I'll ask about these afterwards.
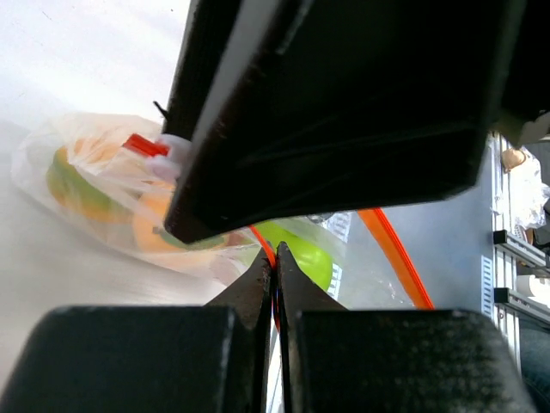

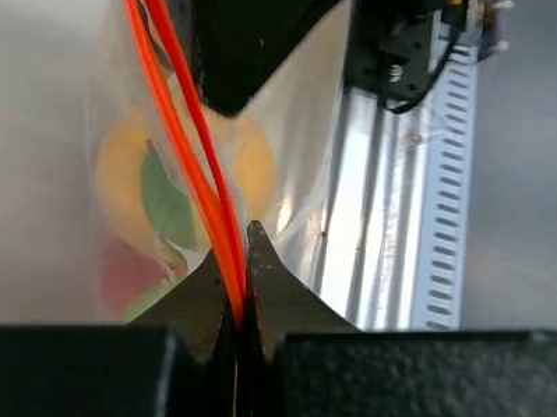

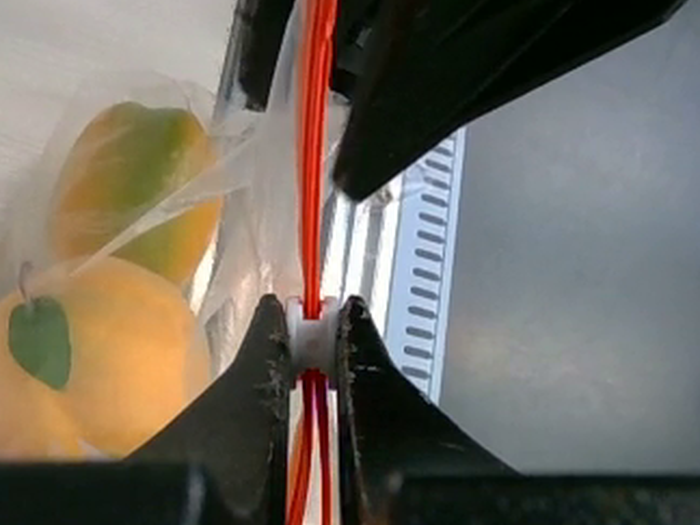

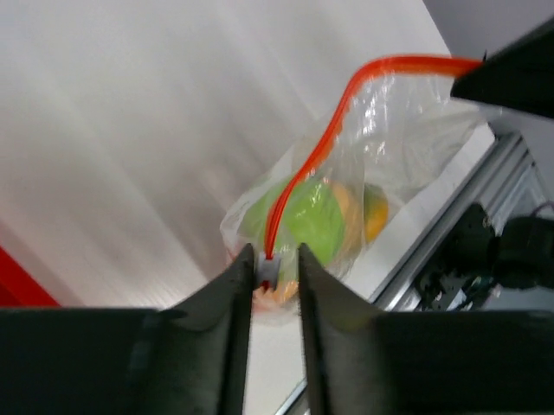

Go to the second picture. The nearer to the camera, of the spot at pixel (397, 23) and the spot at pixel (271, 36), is the spot at pixel (271, 36).
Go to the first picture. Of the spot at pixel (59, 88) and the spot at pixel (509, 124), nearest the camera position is the spot at pixel (509, 124).
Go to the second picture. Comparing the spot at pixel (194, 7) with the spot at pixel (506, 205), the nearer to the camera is the spot at pixel (194, 7).
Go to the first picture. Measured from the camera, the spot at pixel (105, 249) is 13.2 inches away.
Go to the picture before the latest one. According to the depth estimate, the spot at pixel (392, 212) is 18.7 inches from the camera.
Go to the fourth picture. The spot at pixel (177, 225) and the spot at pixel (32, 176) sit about 5.0 inches from each other.
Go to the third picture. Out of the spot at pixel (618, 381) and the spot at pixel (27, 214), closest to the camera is the spot at pixel (27, 214).
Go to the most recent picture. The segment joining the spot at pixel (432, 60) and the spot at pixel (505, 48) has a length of 1.6 inches.
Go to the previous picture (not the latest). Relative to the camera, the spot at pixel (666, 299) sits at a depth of 22.5 inches.
